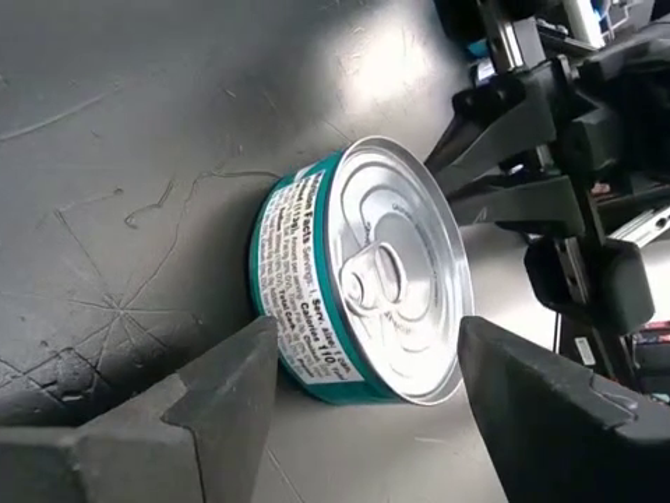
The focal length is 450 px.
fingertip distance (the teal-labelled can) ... 0.8 inches.
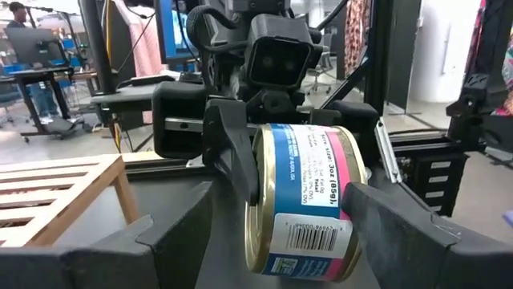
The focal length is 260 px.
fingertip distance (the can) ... 0.8 inches.
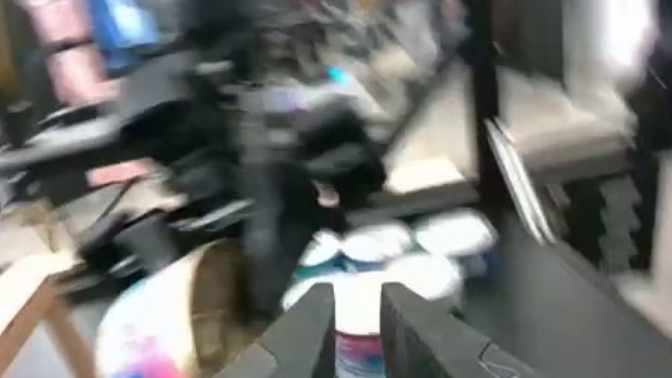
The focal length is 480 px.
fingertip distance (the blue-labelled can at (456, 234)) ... 17.5 inches.
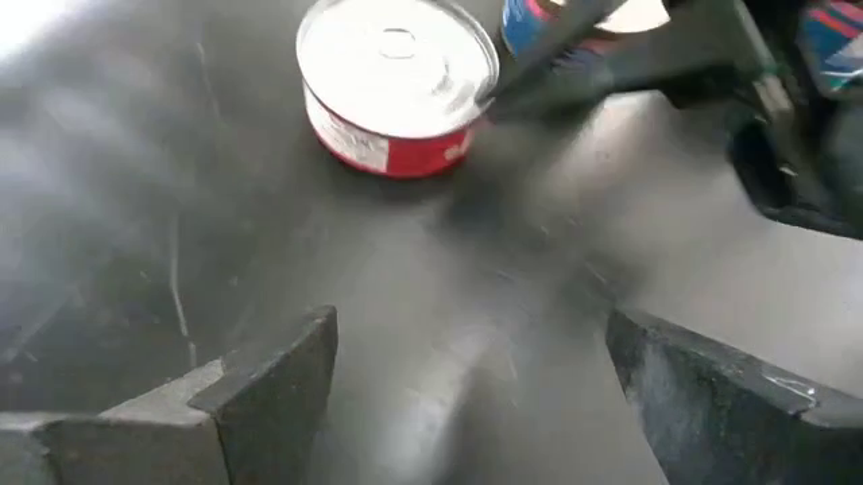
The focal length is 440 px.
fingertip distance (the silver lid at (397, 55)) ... 4.4 inches.
